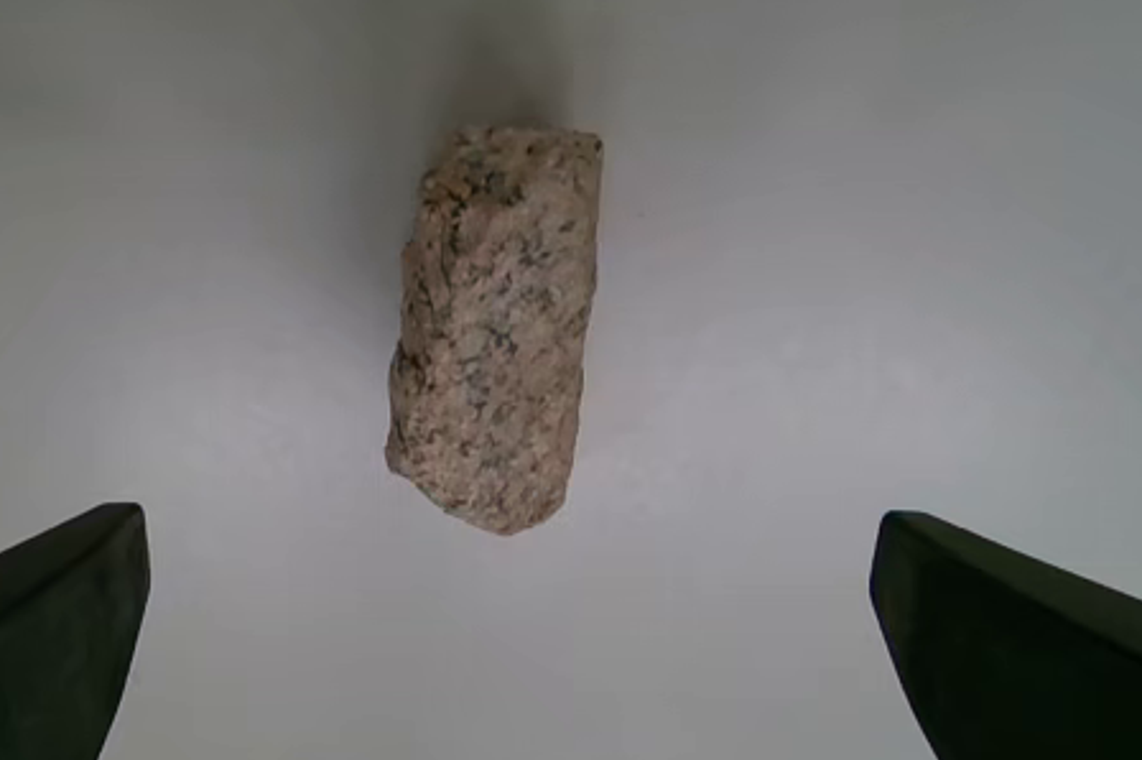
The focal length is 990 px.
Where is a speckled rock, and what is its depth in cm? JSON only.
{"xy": [498, 261], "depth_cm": 11.8}
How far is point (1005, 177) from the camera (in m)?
0.155
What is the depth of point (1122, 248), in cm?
16.1
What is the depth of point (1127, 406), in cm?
17.3
